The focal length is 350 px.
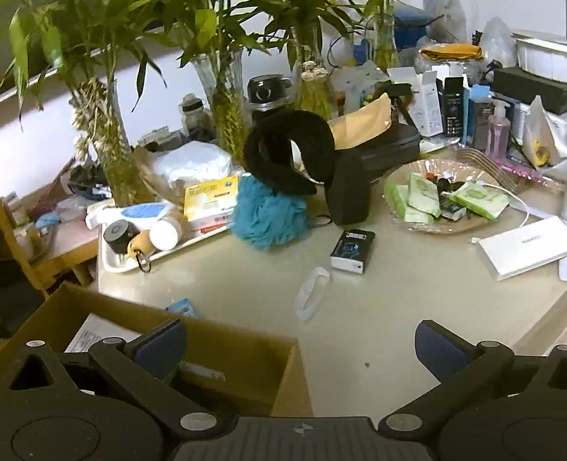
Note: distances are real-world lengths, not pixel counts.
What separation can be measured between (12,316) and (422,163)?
863 millimetres

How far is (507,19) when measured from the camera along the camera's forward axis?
0.987m

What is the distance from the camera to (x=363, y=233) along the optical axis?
19.95 inches

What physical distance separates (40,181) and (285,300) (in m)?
1.051

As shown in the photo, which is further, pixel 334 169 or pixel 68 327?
pixel 334 169

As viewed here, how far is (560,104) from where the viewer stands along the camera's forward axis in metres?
0.564

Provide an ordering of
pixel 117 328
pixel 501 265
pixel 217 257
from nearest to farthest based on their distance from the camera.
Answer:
pixel 117 328
pixel 501 265
pixel 217 257

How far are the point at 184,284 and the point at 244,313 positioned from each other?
4.73 inches

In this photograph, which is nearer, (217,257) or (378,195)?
(217,257)

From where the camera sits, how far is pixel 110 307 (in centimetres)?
27.9

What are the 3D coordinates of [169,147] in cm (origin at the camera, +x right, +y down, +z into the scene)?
(-33.0, -23.8, 95.6)

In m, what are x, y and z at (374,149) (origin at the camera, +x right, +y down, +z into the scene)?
(0.167, -0.149, 0.620)

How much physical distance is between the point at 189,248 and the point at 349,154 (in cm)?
30.5

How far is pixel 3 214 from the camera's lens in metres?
0.594

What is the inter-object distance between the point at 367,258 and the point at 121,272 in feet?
1.339

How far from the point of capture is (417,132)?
0.640 meters

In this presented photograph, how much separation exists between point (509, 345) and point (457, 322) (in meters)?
0.074

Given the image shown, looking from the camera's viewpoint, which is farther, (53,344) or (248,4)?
(248,4)

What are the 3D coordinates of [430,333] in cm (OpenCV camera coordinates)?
(5.6, 4.0, 12.3)

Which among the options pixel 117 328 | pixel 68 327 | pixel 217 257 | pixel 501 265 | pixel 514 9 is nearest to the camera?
pixel 117 328

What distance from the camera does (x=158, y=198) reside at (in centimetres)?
68.3

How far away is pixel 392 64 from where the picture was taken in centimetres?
80.0

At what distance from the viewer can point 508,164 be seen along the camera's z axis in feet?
1.924
